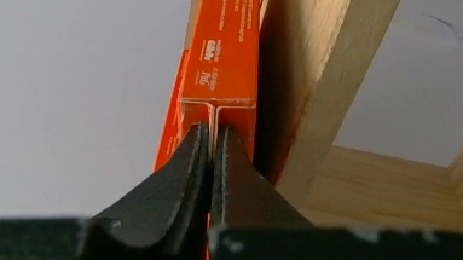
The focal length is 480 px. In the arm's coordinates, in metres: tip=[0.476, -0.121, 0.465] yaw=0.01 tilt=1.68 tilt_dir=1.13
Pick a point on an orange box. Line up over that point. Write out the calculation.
Orange box: at (218, 93)
Going straight down, the gripper lands: right of the picture
Offset right in the picture ≈ 0.014 m, ignoring height (the point only appears left of the landing spot because of the viewpoint)
Offset up in the picture ≈ -0.005 m
Picture right, in the arm's axes = (cos(yaw), sin(yaw)) = (cos(0.01), sin(0.01)) = (1.000, 0.010)
Picture up, in the arm's axes = (-sin(yaw), cos(yaw)) = (-0.010, 1.000)
Move = offset right × picture right + offset up × picture up = 0.014 × (1.000, 0.010) + (-0.005) × (-0.010, 1.000) = (0.014, -0.005) m
Goal = tip + move = (0.476, -0.121) + (0.014, -0.005) = (0.490, -0.126) m
Length of the move = √(0.014² + (-0.005)²) = 0.015 m
Lined up before moving (within 0.02 m)? 0.015 < 0.02, so yes
